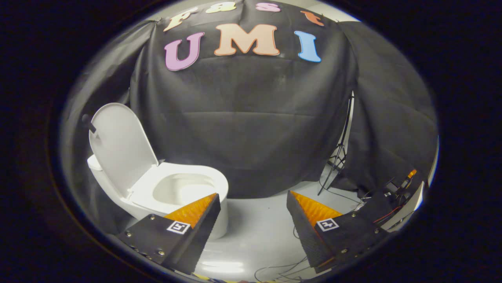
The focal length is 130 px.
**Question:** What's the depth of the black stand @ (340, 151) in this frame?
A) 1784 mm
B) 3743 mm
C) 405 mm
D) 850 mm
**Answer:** D)

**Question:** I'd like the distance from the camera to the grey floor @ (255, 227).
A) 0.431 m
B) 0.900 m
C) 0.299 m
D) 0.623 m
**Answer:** D)

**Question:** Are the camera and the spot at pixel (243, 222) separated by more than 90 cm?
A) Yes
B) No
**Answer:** B)

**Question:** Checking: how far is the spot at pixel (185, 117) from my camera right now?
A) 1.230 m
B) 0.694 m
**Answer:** B)

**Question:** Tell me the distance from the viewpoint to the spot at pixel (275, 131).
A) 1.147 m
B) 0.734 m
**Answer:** B)

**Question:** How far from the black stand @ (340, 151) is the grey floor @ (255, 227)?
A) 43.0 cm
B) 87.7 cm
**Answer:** B)

